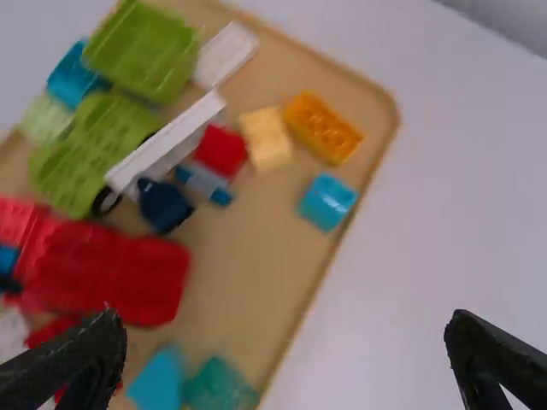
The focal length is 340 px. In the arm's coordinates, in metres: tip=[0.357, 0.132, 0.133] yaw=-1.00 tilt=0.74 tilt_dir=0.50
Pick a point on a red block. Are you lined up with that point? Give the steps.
Red block: at (220, 151)
Spot straight below the gripper: (267, 314)
Error right in the image ≈ -0.036 m
Error up in the image ≈ 0.116 m
Image right, in the arm's axes = (cos(yaw), sin(yaw)) = (cos(-1.00), sin(-1.00)) = (0.540, -0.841)
Image up, in the arm's axes = (-sin(yaw), cos(yaw)) = (0.841, 0.540)
Move = error right * image right + error up * image up = -0.036 * (0.540, -0.841) + 0.116 * (0.841, 0.540) = (0.078, 0.093) m
Goal = tip + move = (0.357, 0.132) + (0.078, 0.093) = (0.435, 0.225) m
Length of the move = sqrt(0.078^2 + 0.093^2) = 0.121 m
Lined up (within 0.02 m)? 0.121 >= 0.02, so no
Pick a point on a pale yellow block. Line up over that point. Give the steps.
Pale yellow block: at (262, 125)
Spot straight below the gripper: (267, 314)
Error right in the image ≈ -0.005 m
Error up in the image ≈ 0.141 m
Image right, in the arm's axes = (cos(yaw), sin(yaw)) = (cos(-1.00), sin(-1.00)) = (0.540, -0.841)
Image up, in the arm's axes = (-sin(yaw), cos(yaw)) = (0.841, 0.540)
Move = error right * image right + error up * image up = -0.005 * (0.540, -0.841) + 0.141 * (0.841, 0.540) = (0.116, 0.080) m
Goal = tip + move = (0.357, 0.132) + (0.116, 0.080) = (0.473, 0.212) m
Length of the move = sqrt(0.116^2 + 0.080^2) = 0.141 m
Lined up before moving (within 0.02 m)? 0.141 >= 0.02, so no
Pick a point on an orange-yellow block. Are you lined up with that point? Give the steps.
Orange-yellow block: at (316, 124)
Spot straight below the gripper: (267, 314)
Error right in the image ≈ 0.038 m
Error up in the image ≈ 0.146 m
Image right, in the arm's axes = (cos(yaw), sin(yaw)) = (cos(-1.00), sin(-1.00)) = (0.540, -0.841)
Image up, in the arm's axes = (-sin(yaw), cos(yaw)) = (0.841, 0.540)
Move = error right * image right + error up * image up = 0.038 * (0.540, -0.841) + 0.146 * (0.841, 0.540) = (0.143, 0.047) m
Goal = tip + move = (0.357, 0.132) + (0.143, 0.047) = (0.500, 0.179) m
Length of the move = sqrt(0.143^2 + 0.047^2) = 0.151 m
Lined up (within 0.02 m)? 0.151 >= 0.02, so no
